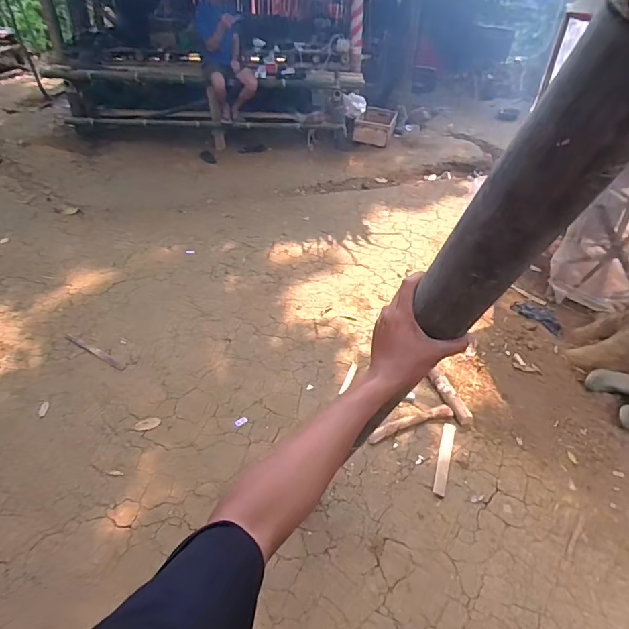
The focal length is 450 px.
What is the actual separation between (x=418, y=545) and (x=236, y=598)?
1.388 meters

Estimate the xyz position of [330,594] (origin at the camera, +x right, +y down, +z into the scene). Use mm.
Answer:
(51, 876, 1394)

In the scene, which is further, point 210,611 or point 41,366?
point 41,366

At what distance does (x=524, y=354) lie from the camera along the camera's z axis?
2236 mm

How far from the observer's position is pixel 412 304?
535mm

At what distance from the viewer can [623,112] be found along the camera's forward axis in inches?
10.83

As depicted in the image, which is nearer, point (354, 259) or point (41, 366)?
point (41, 366)

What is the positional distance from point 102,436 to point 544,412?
1.898 metres

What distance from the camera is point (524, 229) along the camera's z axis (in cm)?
36.3

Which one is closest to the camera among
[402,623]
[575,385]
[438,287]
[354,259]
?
[438,287]

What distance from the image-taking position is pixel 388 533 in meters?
1.545

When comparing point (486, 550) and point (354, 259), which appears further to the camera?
point (354, 259)

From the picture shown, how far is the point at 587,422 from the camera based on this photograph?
1.916 meters

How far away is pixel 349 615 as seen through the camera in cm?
135.1

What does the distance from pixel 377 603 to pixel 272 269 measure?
192.8 centimetres

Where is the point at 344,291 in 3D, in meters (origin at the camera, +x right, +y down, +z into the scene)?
(0.178, -0.138, 2.661)

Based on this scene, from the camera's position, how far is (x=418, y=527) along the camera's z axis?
1562mm

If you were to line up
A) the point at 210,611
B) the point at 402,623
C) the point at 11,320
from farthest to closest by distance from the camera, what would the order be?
the point at 11,320 > the point at 402,623 > the point at 210,611

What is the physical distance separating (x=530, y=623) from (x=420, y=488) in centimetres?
49.9

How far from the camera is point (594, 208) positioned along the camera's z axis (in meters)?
2.307

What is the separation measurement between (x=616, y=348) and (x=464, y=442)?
978 mm

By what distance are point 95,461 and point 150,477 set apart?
0.238 metres

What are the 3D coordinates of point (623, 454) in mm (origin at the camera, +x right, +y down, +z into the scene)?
(1235, 561, 1777)
